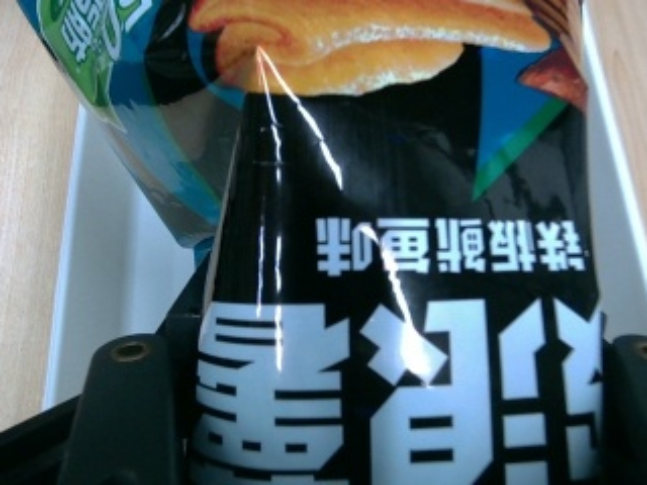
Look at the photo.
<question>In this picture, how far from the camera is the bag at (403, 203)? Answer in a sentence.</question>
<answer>In camera coordinates, the bag at (403, 203) has a depth of 6.4 centimeters.</answer>
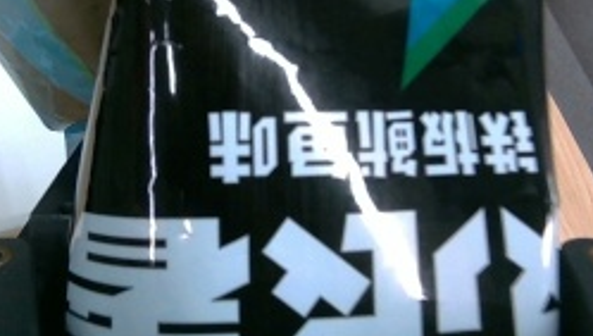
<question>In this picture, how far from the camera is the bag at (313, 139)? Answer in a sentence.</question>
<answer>In camera coordinates, the bag at (313, 139) has a depth of 6.4 centimeters.</answer>
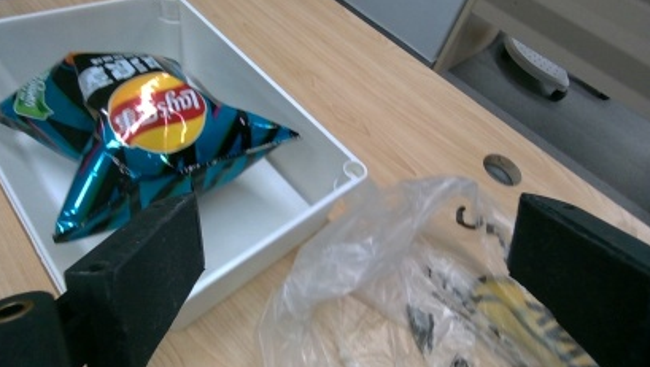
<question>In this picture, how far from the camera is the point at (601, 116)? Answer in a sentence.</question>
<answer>In camera coordinates, the point at (601, 116) has a depth of 170.4 centimeters.</answer>
